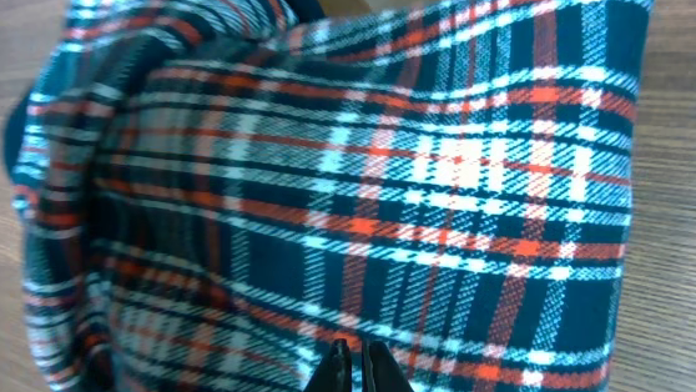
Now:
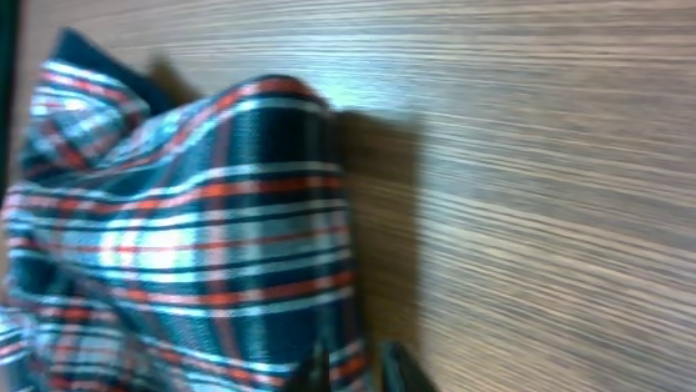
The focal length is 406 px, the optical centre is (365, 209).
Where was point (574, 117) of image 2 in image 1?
out of view
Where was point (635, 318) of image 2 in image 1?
out of view
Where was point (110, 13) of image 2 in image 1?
out of view
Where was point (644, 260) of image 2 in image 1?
out of view
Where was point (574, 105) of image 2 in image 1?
out of view
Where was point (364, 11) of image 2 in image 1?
out of view
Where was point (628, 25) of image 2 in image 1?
out of view
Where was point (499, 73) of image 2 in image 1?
out of view
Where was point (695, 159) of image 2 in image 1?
out of view
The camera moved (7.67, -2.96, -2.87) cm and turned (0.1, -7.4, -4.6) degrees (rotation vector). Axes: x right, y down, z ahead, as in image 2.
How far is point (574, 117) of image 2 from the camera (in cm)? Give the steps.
Match in image 1: out of view, so can't triangulate
Estimated depth ≈ 14.3 cm
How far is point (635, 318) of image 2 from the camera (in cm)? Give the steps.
Match in image 1: out of view, so can't triangulate
Estimated depth ≈ 13.2 cm
